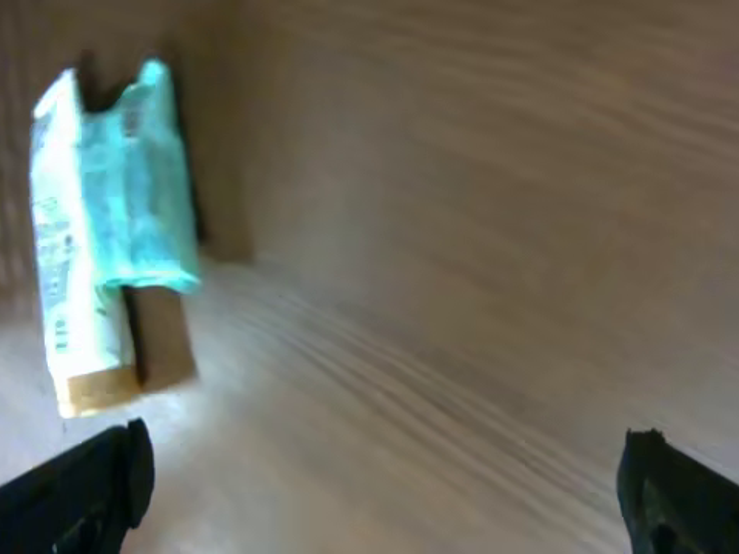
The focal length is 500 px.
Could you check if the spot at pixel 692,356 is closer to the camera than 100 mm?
no
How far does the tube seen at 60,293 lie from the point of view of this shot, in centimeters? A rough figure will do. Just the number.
31
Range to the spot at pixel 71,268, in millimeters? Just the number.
308
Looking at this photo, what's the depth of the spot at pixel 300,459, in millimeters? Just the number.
288
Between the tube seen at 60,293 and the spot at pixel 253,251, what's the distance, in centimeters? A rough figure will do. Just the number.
13
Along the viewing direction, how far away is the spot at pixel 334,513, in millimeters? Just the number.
281
